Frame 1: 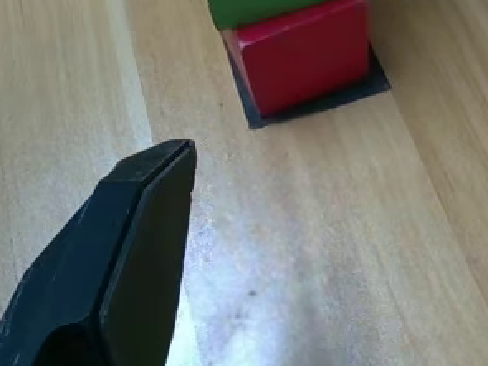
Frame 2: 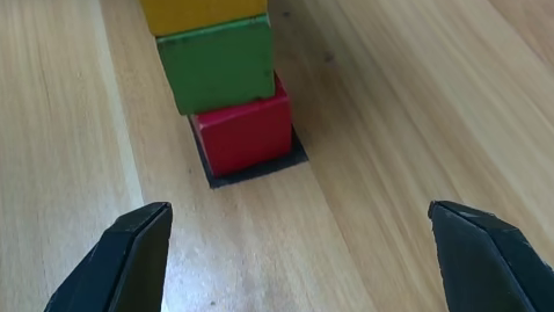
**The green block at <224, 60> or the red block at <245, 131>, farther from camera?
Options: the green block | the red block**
the red block

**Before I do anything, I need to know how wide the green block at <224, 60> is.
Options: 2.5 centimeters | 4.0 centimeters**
4.0 centimeters

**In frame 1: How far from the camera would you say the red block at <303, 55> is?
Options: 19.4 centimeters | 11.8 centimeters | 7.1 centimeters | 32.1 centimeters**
19.4 centimeters

